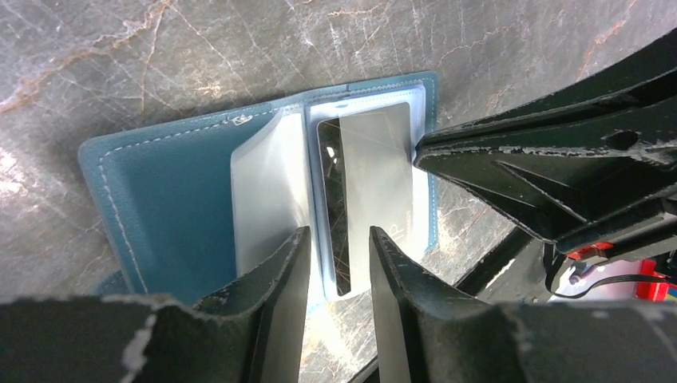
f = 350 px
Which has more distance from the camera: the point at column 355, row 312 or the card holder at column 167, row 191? The point at column 355, row 312 lies farther out.
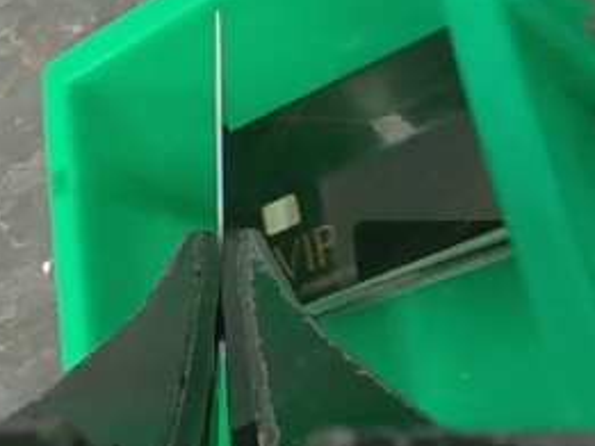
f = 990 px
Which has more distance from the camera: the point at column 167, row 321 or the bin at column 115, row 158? The bin at column 115, row 158 lies farther out.
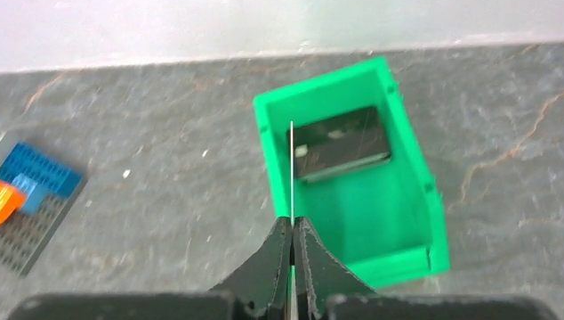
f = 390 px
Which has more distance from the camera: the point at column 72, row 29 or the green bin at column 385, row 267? The point at column 72, row 29 lies farther out.
